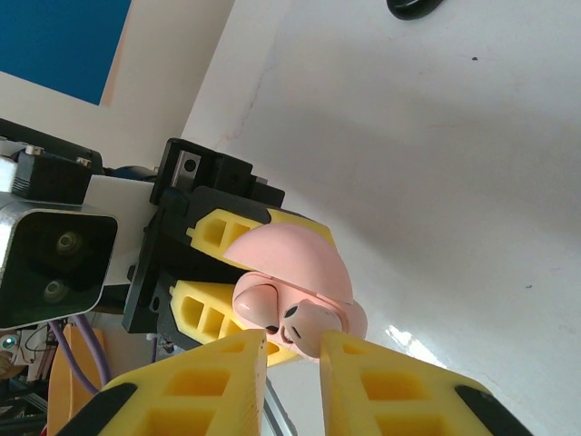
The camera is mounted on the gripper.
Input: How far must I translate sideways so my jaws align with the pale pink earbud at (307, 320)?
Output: Right: 0.4 centimeters
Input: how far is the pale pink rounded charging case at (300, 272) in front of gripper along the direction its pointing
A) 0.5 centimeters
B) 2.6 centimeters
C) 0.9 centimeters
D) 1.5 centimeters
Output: B
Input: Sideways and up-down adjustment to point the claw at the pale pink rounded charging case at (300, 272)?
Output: Right: 0.2 centimeters and up: 0.5 centimeters
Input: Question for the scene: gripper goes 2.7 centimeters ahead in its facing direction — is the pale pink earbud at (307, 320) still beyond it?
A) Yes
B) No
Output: B
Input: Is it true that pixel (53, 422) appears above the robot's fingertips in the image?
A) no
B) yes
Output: A
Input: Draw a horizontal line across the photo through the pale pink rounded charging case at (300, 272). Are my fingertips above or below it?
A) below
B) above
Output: A
